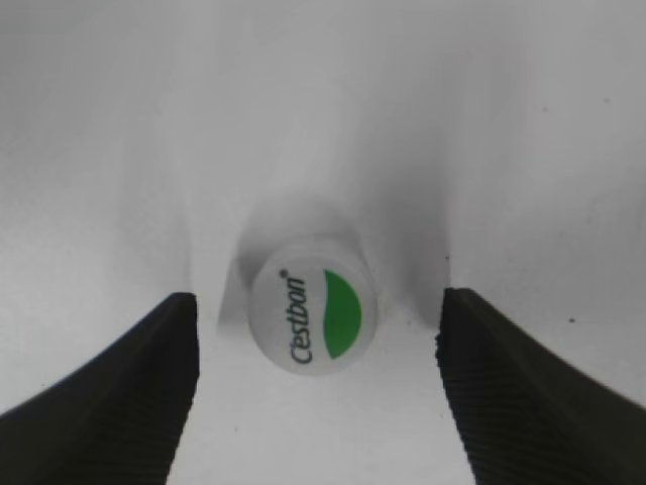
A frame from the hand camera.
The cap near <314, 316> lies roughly 1.3 centimeters from the fingertips.
